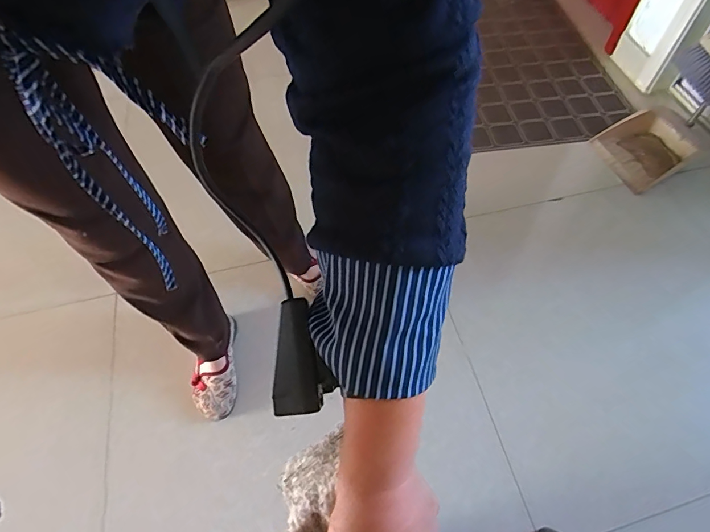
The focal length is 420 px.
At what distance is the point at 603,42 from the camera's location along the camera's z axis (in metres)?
1.610

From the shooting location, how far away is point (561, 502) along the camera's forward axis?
2.586 feet

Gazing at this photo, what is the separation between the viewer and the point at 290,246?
3.233 ft

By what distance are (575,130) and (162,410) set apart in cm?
146.7

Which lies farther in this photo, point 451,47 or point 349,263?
point 349,263

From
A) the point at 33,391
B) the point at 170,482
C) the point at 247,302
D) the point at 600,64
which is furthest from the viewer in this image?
the point at 600,64

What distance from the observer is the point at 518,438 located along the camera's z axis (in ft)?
2.817

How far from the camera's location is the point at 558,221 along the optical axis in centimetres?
151.3

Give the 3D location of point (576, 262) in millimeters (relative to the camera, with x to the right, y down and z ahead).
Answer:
(804, -13, 1458)

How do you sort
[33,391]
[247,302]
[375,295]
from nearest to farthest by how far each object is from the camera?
[375,295]
[247,302]
[33,391]

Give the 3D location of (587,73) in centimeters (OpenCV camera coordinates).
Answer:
(90.8, -75.1, 156.3)

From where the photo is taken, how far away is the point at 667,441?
832 millimetres

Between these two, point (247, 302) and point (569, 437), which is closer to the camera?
point (569, 437)

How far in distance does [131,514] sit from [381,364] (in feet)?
2.973

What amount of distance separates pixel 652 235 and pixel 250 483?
1272 millimetres

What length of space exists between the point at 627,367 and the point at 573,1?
1.722 metres

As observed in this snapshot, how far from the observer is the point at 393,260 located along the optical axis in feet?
0.702

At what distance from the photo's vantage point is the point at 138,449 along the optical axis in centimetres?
92.9

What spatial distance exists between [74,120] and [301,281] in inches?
30.33

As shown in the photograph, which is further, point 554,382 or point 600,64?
point 600,64

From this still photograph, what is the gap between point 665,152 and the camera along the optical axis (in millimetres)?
1232

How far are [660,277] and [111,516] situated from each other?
1.528 meters

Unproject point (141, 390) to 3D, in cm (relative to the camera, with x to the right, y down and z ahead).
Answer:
(-46.9, 27.5, 97.8)
